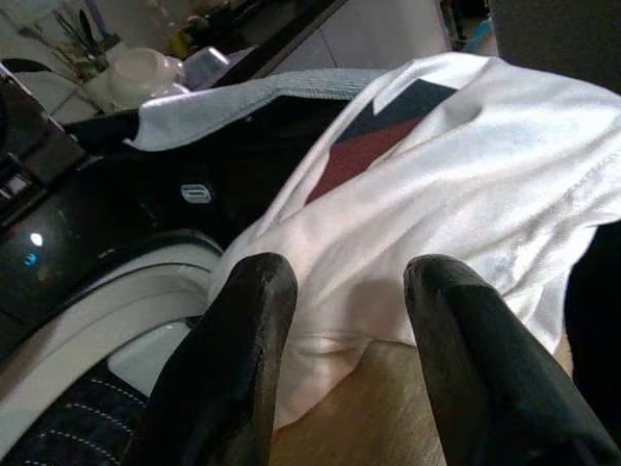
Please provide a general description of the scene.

Two dark gripper fingers are positioned in front of a white fabric item with dark and red patches. A black appliance with a round, pale-rimmed opening is on the left. Assorted household items are visible in the background at the upper left.

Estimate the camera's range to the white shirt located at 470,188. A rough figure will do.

5 in.

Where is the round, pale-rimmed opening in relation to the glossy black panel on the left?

The round, pale-rimmed opening is below the glossy black panel.

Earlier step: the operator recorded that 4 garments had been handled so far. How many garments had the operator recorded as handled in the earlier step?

The operator had recorded 4 garments as handled.

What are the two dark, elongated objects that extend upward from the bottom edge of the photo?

They are the two fingers of the gripper.

